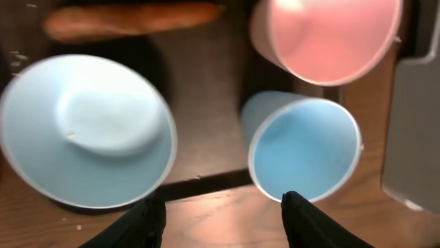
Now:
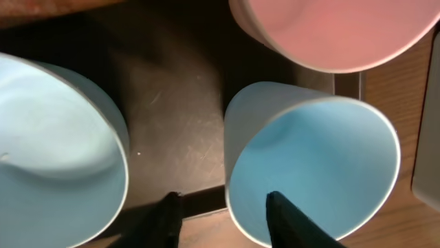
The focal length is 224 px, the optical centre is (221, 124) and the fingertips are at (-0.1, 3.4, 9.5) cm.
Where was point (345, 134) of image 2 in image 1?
[326, 129]
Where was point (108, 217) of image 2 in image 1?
[147, 188]
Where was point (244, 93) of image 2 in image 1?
[255, 98]
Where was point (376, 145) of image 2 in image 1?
[344, 135]
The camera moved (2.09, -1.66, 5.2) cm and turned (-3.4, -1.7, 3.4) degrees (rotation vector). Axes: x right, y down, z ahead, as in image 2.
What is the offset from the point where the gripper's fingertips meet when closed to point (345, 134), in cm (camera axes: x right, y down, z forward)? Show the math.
Same point in image 1: (326, 129)
Lens distortion: small
Corrected for the turn = (326, 129) rotated by (3.4, 1.7, -3.4) degrees = (334, 109)
Parallax in y = 109 − 134 = -25 px
Pixels from centre = 109 − 124 = -15 px
Depth = (focal length × move down − pixels from centre × move ahead) / parallax = (224 × (-1.66) − (-15) × 5.2) / (-25) = (-371.84 − (-78)) / (-25) = -293.84 / (-25) = 11.8 cm
Right of the camera = (x − centre x) × depth / focal length = (345 − 221) × 11.8 / 224 = 6.5 cm
Down from the camera = (y − centre y) × depth / focal length = (134 − 124) × 11.8 / 224 = 0.5 cm
Offset = (right, down, depth) − fingertips = (6.5, 0.5, 11.8) − (-0.1, 3.4, 9.5) = (6.6, -2.9, 2.3) cm
Between the fingers? no
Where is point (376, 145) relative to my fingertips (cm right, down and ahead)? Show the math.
Same point in image 1: (344, 135)
Lens distortion: small
Corrected for the turn = (344, 135) rotated by (3.4, 1.7, -3.4) degrees = (353, 114)
Parallax in y = 114 − 145 = -31 px
Pixels from centre = 114 − 124 = -10 px
Depth = (focal length × move down − pixels from centre × move ahead) / parallax = (224 × (-1.66) − (-10) × 5.2) / (-31) = (-371.84 − (-52)) / (-31) = -319.84 / (-31) = 10.3 cm
Right of the camera = (x − centre x) × depth / focal length = (376 − 221) × 10.3 / 224 = 7.1 cm
Down from the camera = (y − centre y) × depth / focal length = (145 − 124) × 10.3 / 224 = 1.0 cm
Offset = (right, down, depth) − fingertips = (7.1, 1.0, 10.3) − (-0.1, 3.4, 9.5) = (7.2, -2.4, 0.8) cm
Between the fingers? no
